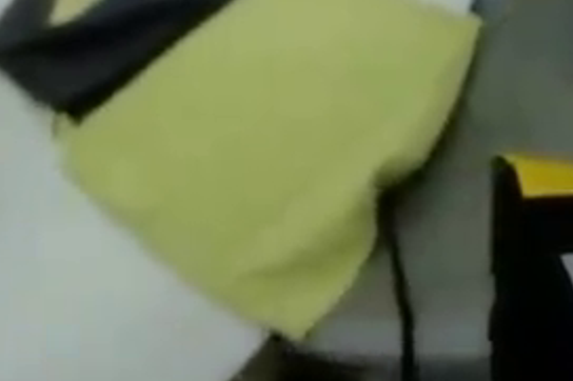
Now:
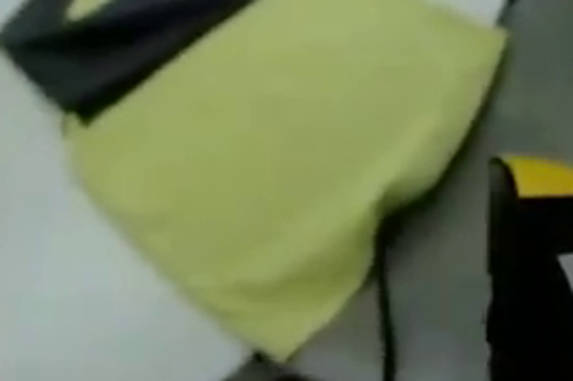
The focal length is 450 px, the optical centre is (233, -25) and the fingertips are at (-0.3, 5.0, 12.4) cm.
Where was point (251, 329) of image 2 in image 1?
[264, 311]
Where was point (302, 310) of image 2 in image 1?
[313, 287]
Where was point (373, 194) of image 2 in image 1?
[366, 177]
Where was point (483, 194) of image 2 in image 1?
[484, 188]
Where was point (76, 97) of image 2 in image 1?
[65, 98]
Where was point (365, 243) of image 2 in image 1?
[366, 219]
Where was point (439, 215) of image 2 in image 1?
[430, 193]
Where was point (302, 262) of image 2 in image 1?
[303, 243]
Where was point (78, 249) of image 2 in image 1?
[77, 244]
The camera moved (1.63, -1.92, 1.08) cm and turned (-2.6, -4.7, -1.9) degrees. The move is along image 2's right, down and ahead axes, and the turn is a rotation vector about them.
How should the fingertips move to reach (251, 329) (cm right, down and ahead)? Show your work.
In image 1: (264, 311)
Lens distortion: too large to triangulate
Depth by eye ≈ 20.2 cm
Right of the camera ≈ 1.1 cm
Down from the camera ≈ 20.7 cm
From the fingertips = (right, down, depth) - fingertips = (1.1, 20.7, 20.2) - (-0.3, 5.0, 12.4) = (1.4, 15.7, 7.8) cm
Between the fingers? no
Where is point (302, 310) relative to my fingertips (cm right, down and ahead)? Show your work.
In image 1: (313, 287)
Lens distortion: too large to triangulate
Depth by eye ≈ 21.1 cm
Right of the camera ≈ 4.1 cm
Down from the camera ≈ 20.0 cm
From the fingertips = (right, down, depth) - fingertips = (4.1, 20.0, 21.1) - (-0.3, 5.0, 12.4) = (4.4, 15.0, 8.7) cm
Between the fingers? no
